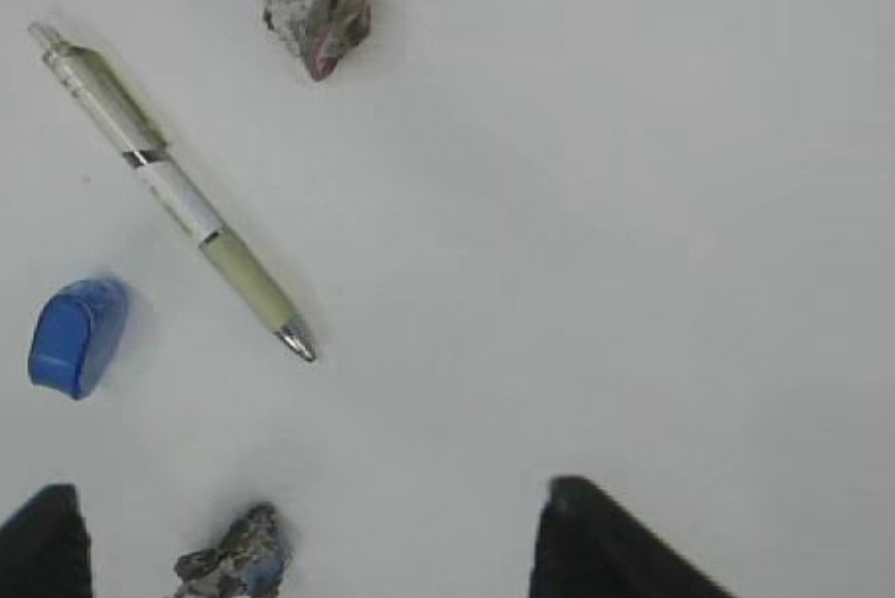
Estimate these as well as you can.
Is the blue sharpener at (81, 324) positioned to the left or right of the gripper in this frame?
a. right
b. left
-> b
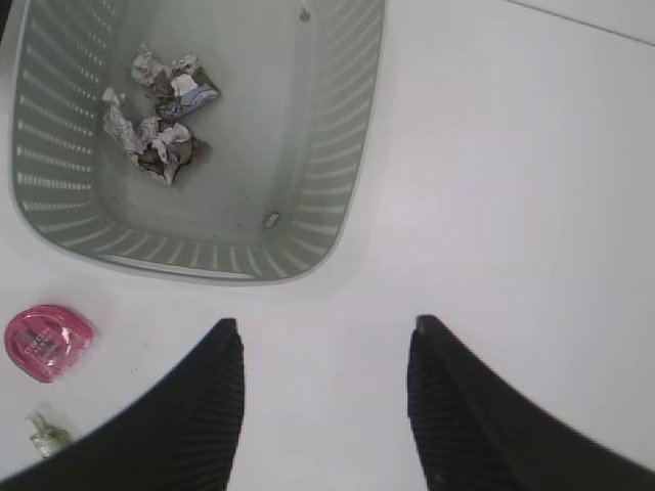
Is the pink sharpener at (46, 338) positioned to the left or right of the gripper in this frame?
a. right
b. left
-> b
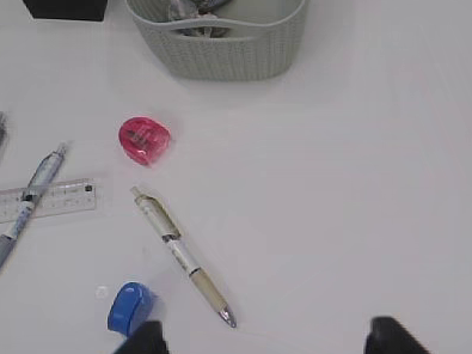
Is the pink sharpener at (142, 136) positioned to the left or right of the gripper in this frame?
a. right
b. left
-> b
